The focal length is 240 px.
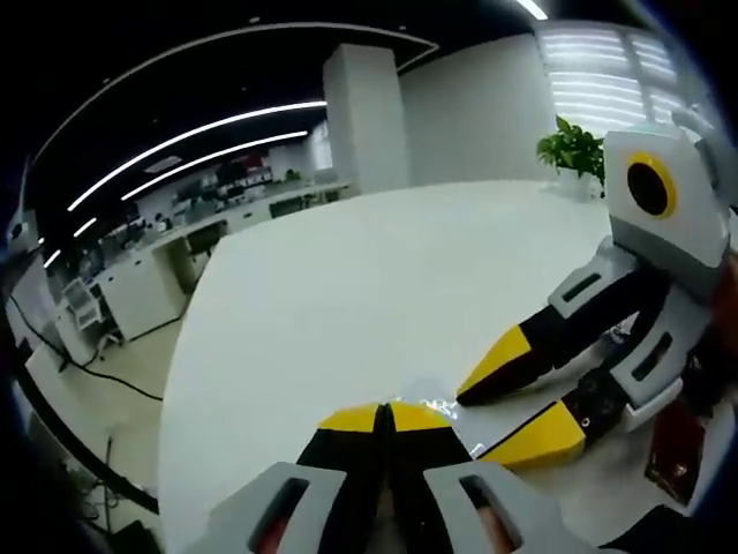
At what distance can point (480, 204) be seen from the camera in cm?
55.6

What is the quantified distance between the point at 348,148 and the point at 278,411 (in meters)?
2.75

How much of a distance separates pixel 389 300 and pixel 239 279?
22.9 centimetres

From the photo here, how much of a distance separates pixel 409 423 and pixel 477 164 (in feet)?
9.88

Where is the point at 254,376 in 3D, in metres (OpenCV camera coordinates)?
(-0.086, 0.058, 0.144)

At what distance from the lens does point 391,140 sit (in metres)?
2.35

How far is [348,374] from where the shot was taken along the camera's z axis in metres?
0.14

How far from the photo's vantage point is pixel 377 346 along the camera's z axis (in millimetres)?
161

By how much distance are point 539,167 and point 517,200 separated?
6.376ft

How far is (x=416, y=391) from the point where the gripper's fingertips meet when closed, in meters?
0.02

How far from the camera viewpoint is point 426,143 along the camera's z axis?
2905 millimetres

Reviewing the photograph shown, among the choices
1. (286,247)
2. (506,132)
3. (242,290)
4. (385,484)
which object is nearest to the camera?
(385,484)

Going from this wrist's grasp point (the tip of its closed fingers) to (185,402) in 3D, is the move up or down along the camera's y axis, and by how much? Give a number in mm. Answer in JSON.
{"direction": "down", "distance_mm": 27}

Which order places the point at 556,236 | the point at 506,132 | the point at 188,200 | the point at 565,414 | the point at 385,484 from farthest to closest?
the point at 188,200 → the point at 506,132 → the point at 556,236 → the point at 385,484 → the point at 565,414

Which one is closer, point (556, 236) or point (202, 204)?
point (556, 236)

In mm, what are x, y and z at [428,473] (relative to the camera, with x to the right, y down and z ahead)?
(14, 52, 55)

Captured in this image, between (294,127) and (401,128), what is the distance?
2948 mm

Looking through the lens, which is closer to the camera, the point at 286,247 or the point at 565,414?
the point at 565,414

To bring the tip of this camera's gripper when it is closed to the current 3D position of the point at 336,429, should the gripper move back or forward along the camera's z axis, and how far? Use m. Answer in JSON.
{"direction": "back", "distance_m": 0.043}

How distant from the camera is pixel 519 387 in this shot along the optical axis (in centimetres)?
10.8

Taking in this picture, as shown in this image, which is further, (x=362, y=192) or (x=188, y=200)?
(x=188, y=200)

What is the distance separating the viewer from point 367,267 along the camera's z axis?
282mm

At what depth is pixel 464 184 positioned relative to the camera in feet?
3.41

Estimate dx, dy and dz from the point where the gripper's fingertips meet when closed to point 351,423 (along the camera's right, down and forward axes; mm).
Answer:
(-9, 1, -38)

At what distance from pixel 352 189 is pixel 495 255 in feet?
8.52

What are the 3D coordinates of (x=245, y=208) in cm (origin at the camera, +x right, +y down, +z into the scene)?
(-115.3, -71.5, 176.7)

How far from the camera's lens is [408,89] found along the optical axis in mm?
2642
